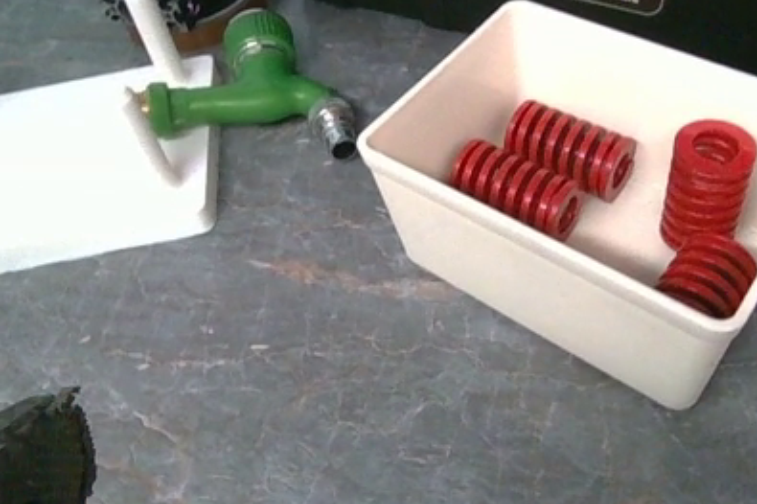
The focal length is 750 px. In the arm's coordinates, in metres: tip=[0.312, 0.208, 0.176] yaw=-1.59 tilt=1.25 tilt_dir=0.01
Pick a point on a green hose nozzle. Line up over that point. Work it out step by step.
Green hose nozzle: at (265, 94)
Where the gripper would land: below the picture
Offset right in the picture ≈ -0.094 m
Offset up in the picture ≈ 0.245 m
Picture right, in the arm's axes = (cos(yaw), sin(yaw)) = (cos(-1.59), sin(-1.59)) = (-0.019, -1.000)
Picture up, in the arm's axes = (-sin(yaw), cos(yaw)) = (1.000, -0.019)
Move = offset right × picture right + offset up × picture up = -0.094 × (-0.019, -1.000) + 0.245 × (1.000, -0.019) = (0.247, 0.089) m
New position = tip + move = (0.312, 0.208) + (0.247, 0.089) = (0.559, 0.297) m
Distance to move = √(0.247² + 0.089²) = 0.263 m
Already lined up (within 0.02 m)? 0.263 ≥ 0.02, so no
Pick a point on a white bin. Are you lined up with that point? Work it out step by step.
White bin: at (581, 292)
Where the gripper would land: below the picture
Offset right in the picture ≈ 0.041 m
Offset up in the picture ≈ 0.098 m
Picture right, in the arm's axes = (cos(yaw), sin(yaw)) = (cos(-1.59), sin(-1.59)) = (-0.019, -1.000)
Picture up, in the arm's axes = (-sin(yaw), cos(yaw)) = (1.000, -0.019)
Move = offset right × picture right + offset up × picture up = 0.041 × (-0.019, -1.000) + 0.098 × (1.000, -0.019) = (0.097, -0.043) m
New position = tip + move = (0.312, 0.208) + (0.097, -0.043) = (0.409, 0.165) m
Distance to move = √(0.097² + (-0.043)²) = 0.106 m
Lined up (within 0.02 m)? 0.106 ≥ 0.02, so no
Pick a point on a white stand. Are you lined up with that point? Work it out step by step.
White stand: at (23, 181)
Where the gripper would land: below the picture
Offset right in the picture ≈ -0.212 m
Offset up in the picture ≈ 0.206 m
Picture right, in the arm's axes = (cos(yaw), sin(yaw)) = (cos(-1.59), sin(-1.59)) = (-0.019, -1.000)
Picture up, in the arm's axes = (-sin(yaw), cos(yaw)) = (1.000, -0.019)
Move = offset right × picture right + offset up × picture up = -0.212 × (-0.019, -1.000) + 0.206 × (1.000, -0.019) = (0.210, 0.208) m
New position = tip + move = (0.312, 0.208) + (0.210, 0.208) = (0.522, 0.416) m
Distance to move = √(0.210² + 0.208²) = 0.296 m
Lined up (within 0.02 m)? 0.296 ≥ 0.02, so no
